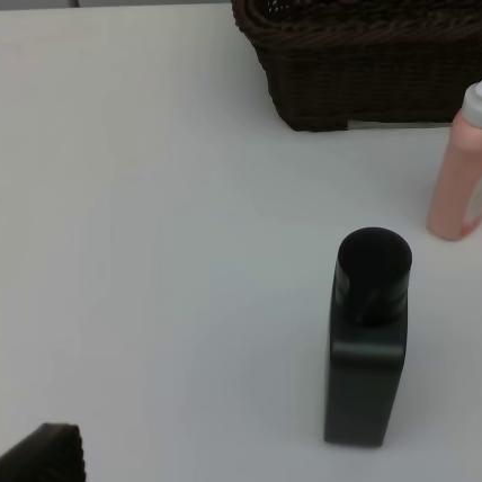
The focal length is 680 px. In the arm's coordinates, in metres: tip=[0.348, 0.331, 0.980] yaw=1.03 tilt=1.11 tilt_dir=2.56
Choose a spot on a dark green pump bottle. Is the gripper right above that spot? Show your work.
Dark green pump bottle: at (371, 350)
Spot straight below the gripper: below the picture
Error right in the picture: about 0.043 m
Error up in the picture: about 0.107 m
Picture right, in the arm's axes = (cos(yaw), sin(yaw)) = (cos(1.03), sin(1.03)) = (0.515, 0.857)
Picture up, in the arm's axes = (-sin(yaw), cos(yaw)) = (-0.857, 0.515)
Move = error right * picture right + error up * picture up = 0.043 * (0.515, 0.857) + 0.107 * (-0.857, 0.515) = (-0.070, 0.092) m
Target = tip + move = (0.348, 0.331) + (-0.070, 0.092) = (0.278, 0.423) m
Distance to move = sqrt((-0.070)^2 + 0.092^2) = 0.116 m
Lined up (within 0.02 m)? 0.116 >= 0.02, so no
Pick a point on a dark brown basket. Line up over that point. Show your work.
Dark brown basket: at (428, 79)
Spot straight below the gripper: below the picture
Error right in the picture: about 0.114 m
Error up in the picture: about 0.364 m
Picture right, in the arm's axes = (cos(yaw), sin(yaw)) = (cos(1.03), sin(1.03)) = (0.515, 0.857)
Picture up, in the arm's axes = (-sin(yaw), cos(yaw)) = (-0.857, 0.515)
Move = error right * picture right + error up * picture up = 0.114 * (0.515, 0.857) + 0.364 * (-0.857, 0.515) = (-0.253, 0.285) m
Target = tip + move = (0.348, 0.331) + (-0.253, 0.285) = (0.095, 0.616) m
Distance to move = sqrt((-0.253)^2 + 0.285^2) = 0.381 m
Already lined up (within 0.02 m)? 0.381 >= 0.02, so no
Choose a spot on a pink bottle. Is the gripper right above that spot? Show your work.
Pink bottle: at (470, 163)
Spot straight below the gripper: below the picture
Error right in the picture: about 0.118 m
Error up in the picture: about 0.252 m
Picture right, in the arm's axes = (cos(yaw), sin(yaw)) = (cos(1.03), sin(1.03)) = (0.515, 0.857)
Picture up, in the arm's axes = (-sin(yaw), cos(yaw)) = (-0.857, 0.515)
Move = error right * picture right + error up * picture up = 0.118 * (0.515, 0.857) + 0.252 * (-0.857, 0.515) = (-0.155, 0.231) m
Target = tip + move = (0.348, 0.331) + (-0.155, 0.231) = (0.193, 0.562) m
Distance to move = sqrt((-0.155)^2 + 0.231^2) = 0.278 m
Lined up (within 0.02 m)? 0.278 >= 0.02, so no
